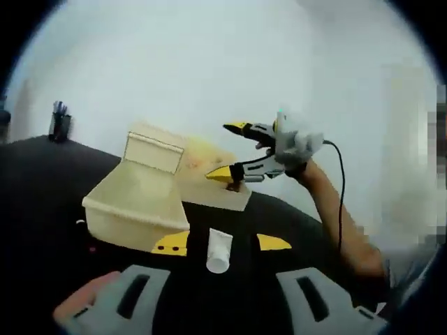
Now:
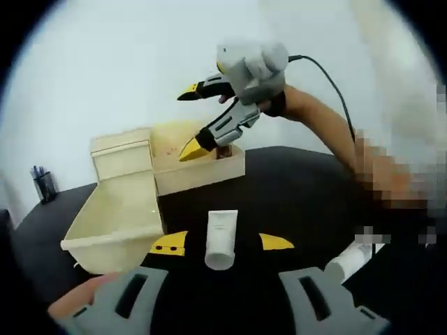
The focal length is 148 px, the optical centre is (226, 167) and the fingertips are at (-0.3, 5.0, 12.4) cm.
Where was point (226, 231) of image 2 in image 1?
[225, 245]
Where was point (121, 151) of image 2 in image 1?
[156, 146]
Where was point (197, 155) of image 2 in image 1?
[221, 180]
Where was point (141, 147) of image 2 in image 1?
[175, 152]
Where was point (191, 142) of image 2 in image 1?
[223, 168]
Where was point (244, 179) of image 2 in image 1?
[243, 214]
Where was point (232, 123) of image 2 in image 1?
[261, 170]
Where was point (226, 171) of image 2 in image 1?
[230, 202]
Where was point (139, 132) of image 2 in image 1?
[179, 140]
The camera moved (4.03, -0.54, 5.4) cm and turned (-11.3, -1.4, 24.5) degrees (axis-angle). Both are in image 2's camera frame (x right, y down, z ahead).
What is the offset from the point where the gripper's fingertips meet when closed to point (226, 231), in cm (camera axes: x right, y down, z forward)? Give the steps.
Match in image 1: (225, 245)
Lens distortion: too large to triangulate
Depth by eye ≈ 14.3 cm
Right of the camera ≈ 0.0 cm
Down from the camera ≈ 6.6 cm
Offset = (right, down, depth) - fingertips = (0.0, 6.6, 14.3) - (-0.3, 5.0, 12.4) = (0.3, 1.6, 1.9) cm
Between the fingers? no
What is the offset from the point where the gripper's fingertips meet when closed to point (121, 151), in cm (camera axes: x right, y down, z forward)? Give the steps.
Match in image 1: (156, 146)
Lens distortion: too large to triangulate
Depth by eye ≈ 23.0 cm
Right of the camera ≈ -19.9 cm
Down from the camera ≈ -3.0 cm
Offset = (right, down, depth) - fingertips = (-19.9, -3.0, 23.0) - (-0.3, 5.0, 12.4) = (-19.6, -8.0, 10.6) cm
Between the fingers? no
